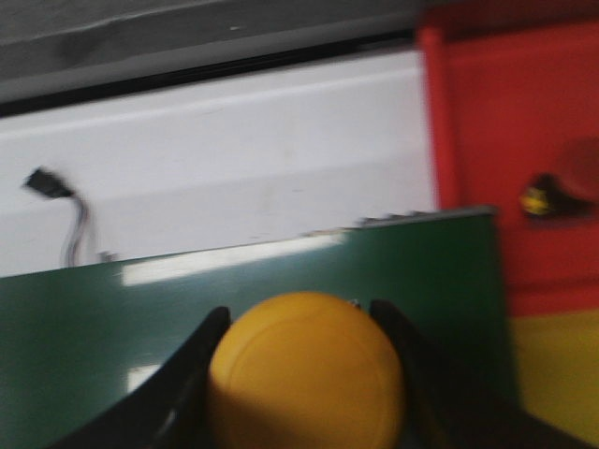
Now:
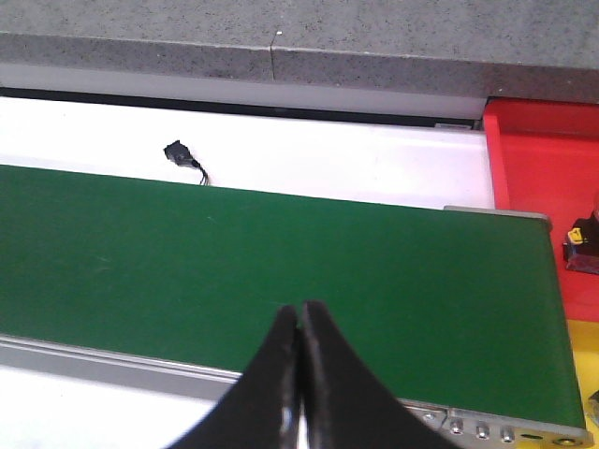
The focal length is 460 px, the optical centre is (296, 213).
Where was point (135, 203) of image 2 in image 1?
out of view
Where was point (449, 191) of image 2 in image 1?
[377, 148]
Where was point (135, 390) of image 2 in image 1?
out of view
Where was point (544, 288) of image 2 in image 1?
[495, 318]
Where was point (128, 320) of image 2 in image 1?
out of view
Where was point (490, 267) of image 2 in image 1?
[426, 304]
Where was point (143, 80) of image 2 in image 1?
out of view
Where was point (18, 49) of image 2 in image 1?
out of view
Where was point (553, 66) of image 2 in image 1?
out of view
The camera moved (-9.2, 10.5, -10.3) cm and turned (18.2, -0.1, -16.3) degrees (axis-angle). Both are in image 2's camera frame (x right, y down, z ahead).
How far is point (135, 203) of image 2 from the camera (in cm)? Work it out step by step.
Same point in image 1: out of view, so can't triangulate
Depth ≈ 37.5 cm
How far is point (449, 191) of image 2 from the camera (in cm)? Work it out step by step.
Same point in image 1: (377, 148)
Lens distortion: small
Corrected for the turn = (377, 148) rotated by (-18.2, 0.1, 16.3) degrees = (373, 320)
Parallax in y = 320 − 191 = 129 px
Pixels from centre = 320 − 213 = 107 px
Depth = (focal length × move down − pixels from centre × move ahead) / parallax = (460 × 10.5 − 107 × (-10.3)) / 129 = (4830 − (-1102.1)) / 129 = 5932.1 / 129 = 46.0 cm
